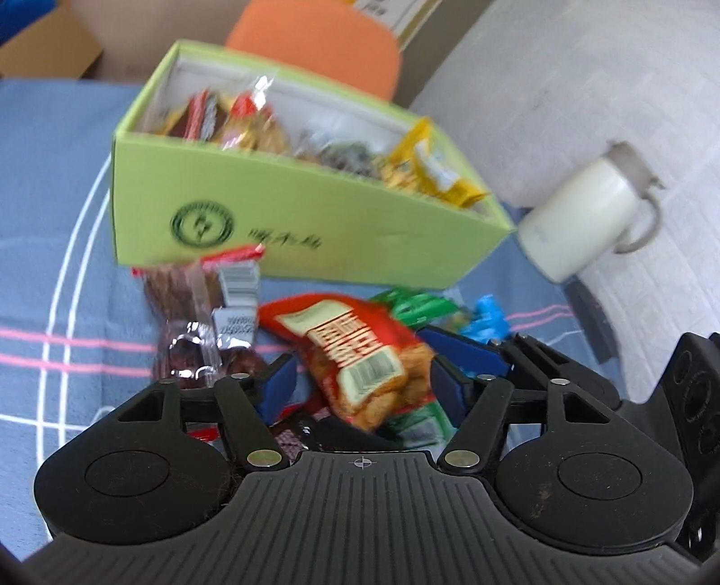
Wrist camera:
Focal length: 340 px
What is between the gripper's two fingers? a red packet
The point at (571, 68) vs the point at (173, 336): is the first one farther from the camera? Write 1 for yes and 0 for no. 1
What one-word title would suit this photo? Snacks
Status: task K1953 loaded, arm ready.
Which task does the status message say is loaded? The loaded task is K1953.
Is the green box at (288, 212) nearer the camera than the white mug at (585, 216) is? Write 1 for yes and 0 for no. 1
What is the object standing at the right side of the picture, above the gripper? It is a white jug with a grey lid and handle.
